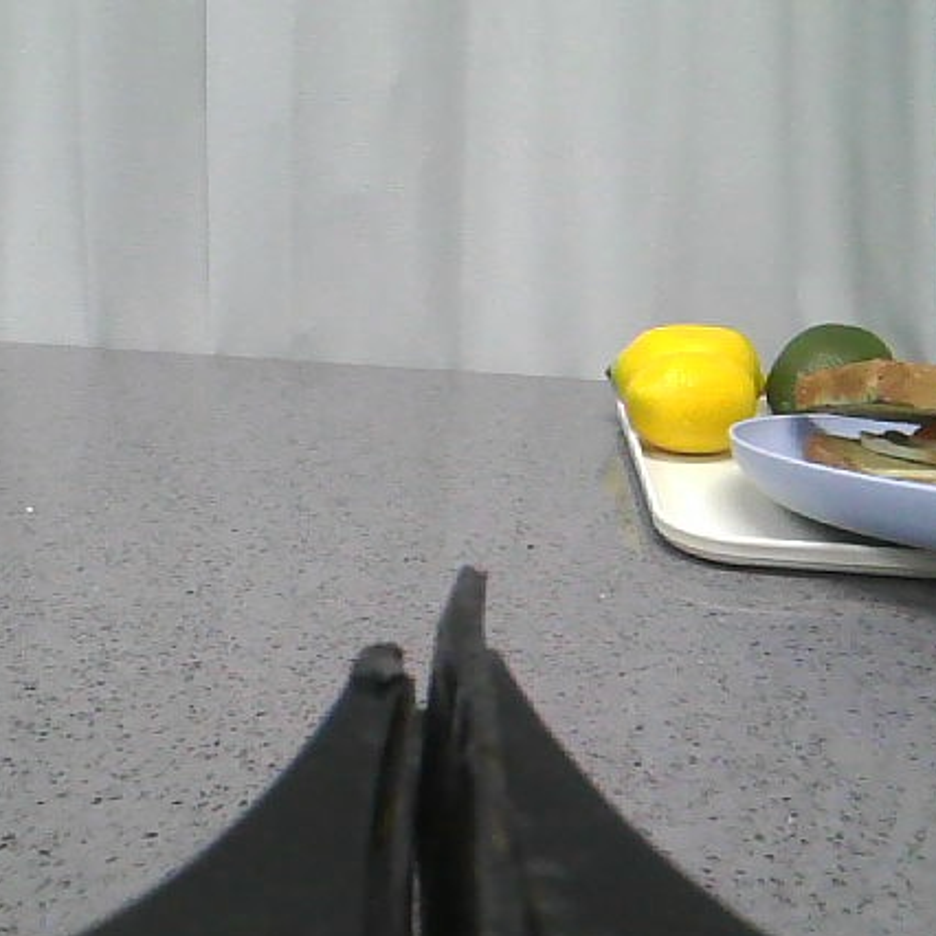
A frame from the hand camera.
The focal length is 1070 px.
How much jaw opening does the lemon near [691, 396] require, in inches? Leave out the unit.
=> 2.8
